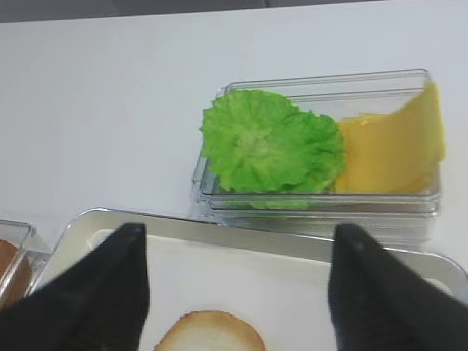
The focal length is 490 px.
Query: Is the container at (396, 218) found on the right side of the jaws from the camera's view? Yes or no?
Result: Yes.
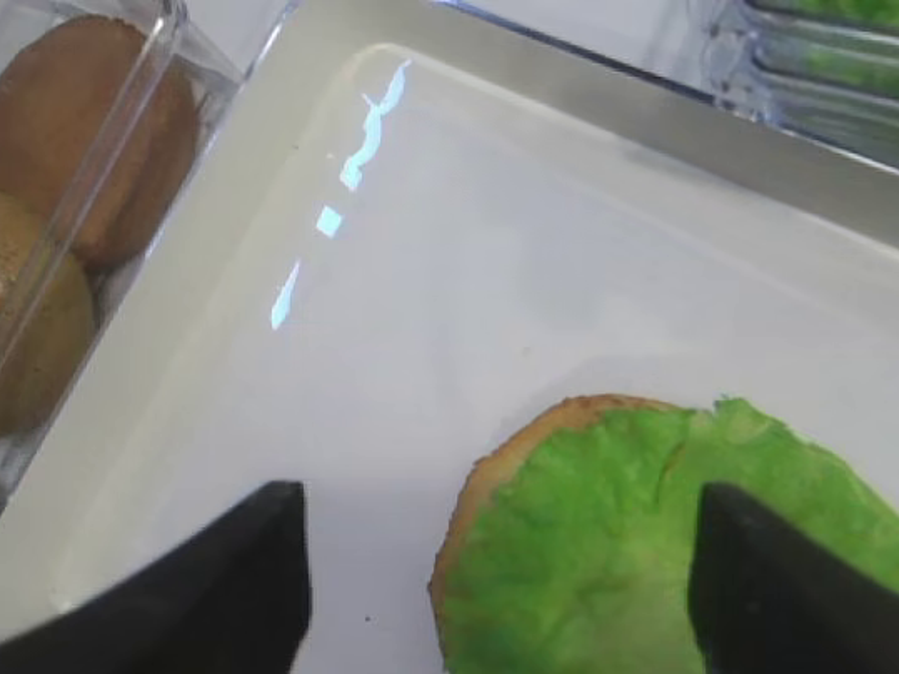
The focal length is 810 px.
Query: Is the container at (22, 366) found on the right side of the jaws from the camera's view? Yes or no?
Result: No.
